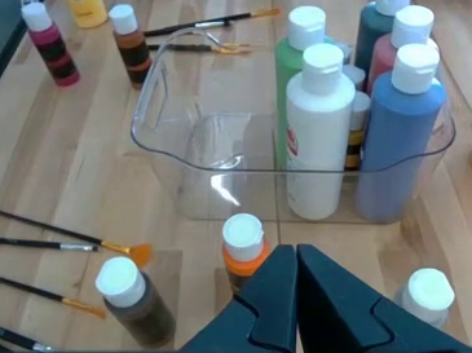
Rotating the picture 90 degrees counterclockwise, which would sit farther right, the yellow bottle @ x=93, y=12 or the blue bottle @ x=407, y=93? The blue bottle.
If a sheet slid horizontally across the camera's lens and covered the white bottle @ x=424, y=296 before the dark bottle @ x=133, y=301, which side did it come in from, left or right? Right.
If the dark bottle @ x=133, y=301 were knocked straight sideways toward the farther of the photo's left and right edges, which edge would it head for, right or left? Right.
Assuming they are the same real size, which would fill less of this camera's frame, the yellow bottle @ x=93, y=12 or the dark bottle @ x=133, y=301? The yellow bottle.
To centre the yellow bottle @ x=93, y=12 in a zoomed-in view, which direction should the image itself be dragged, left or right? Right.
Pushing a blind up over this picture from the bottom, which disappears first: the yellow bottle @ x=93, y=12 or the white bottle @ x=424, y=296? The white bottle.
